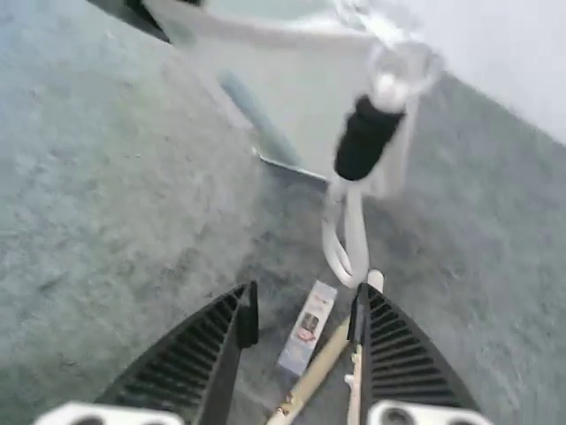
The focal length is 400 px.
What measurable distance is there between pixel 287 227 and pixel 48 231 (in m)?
0.166

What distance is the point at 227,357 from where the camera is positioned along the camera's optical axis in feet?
0.330

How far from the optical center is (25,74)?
36.0 cm

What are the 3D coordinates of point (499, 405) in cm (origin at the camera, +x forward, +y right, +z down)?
(24.4, 12.7, 11.8)

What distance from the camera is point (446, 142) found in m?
0.362

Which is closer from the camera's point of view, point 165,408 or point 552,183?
point 165,408

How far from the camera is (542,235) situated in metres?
0.319

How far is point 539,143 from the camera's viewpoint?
380 mm

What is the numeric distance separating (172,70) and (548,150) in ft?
1.188

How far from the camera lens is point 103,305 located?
25.2cm

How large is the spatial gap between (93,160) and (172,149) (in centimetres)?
6.0

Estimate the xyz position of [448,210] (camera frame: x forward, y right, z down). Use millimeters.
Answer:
(320, 126, -2)

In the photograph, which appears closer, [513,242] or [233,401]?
[233,401]

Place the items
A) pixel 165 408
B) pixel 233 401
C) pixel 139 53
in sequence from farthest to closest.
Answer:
pixel 139 53, pixel 233 401, pixel 165 408

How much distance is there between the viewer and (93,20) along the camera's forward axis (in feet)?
1.328

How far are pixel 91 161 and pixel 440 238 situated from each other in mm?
276

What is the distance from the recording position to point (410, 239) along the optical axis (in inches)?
11.82

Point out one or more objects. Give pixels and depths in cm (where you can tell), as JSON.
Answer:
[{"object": "black bead", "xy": [363, 137]}, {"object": "wooden pencil", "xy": [311, 381], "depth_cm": 23.6}, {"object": "small boxed eraser", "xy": [308, 328], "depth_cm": 24.7}]
